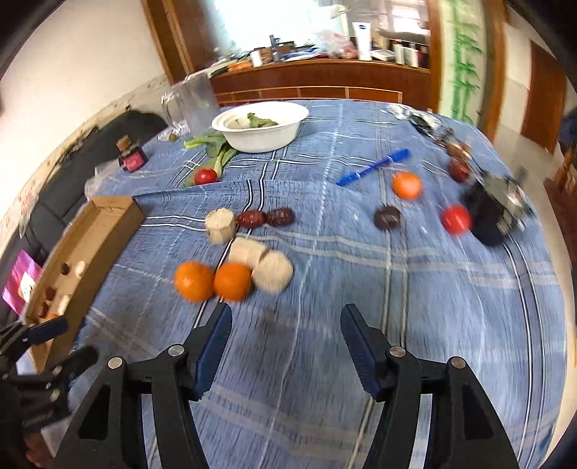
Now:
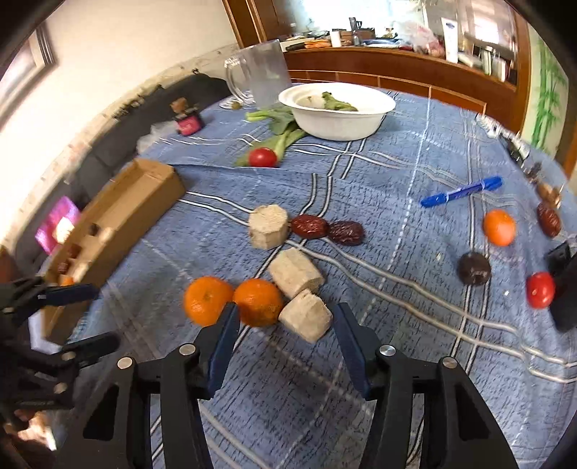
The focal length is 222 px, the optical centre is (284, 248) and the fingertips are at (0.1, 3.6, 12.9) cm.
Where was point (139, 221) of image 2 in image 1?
[108, 250]
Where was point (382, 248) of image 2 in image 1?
[309, 221]
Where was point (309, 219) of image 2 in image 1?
[250, 213]
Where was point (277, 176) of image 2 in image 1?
[220, 189]
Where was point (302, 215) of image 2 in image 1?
[244, 212]
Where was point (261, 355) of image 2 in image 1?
[236, 320]
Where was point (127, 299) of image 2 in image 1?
[113, 315]
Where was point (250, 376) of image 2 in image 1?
[231, 339]
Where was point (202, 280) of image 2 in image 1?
[183, 267]
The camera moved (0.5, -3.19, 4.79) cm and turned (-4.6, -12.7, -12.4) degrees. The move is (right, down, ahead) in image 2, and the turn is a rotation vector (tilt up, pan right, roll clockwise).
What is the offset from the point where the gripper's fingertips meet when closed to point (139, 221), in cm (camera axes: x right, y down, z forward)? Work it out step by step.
Same point in image 1: (108, 250)
Lens distortion: too large to triangulate
Estimated depth ≈ 22.4 cm
Right of the camera ≈ -17.6 cm
Down from the camera ≈ -3.3 cm
From the fingertips = (right, down, depth) - fingertips = (-17.6, -3.3, 22.4) - (0.1, 3.6, 12.9) = (-17.7, -6.9, 9.5) cm
Between the fingers? no
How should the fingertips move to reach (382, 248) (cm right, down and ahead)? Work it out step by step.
Same point in image 1: (309, 221)
Lens distortion: small
Without the rotation = (309, 221) rotated by (4.6, 12.7, 12.4) degrees = (369, 213)
Shift in y = 213 - 248 = -35 px
Pixels from centre = 213 - 248 = -35 px
Depth = (focal length × move down - pixels from centre × move ahead) / shift = (222 × (-3.19) - (-35) × 4.79) / (-35) = (-708.18 - (-167.65)) / (-35) = -540.53 / (-35) = 15.4 cm
Right of the camera ≈ 7.2 cm
Down from the camera ≈ 0.0 cm
From the fingertips = (right, down, depth) - fingertips = (7.2, 0.0, 15.4) - (0.1, 3.6, 12.9) = (7.1, -3.6, 2.5) cm
Between the fingers? no
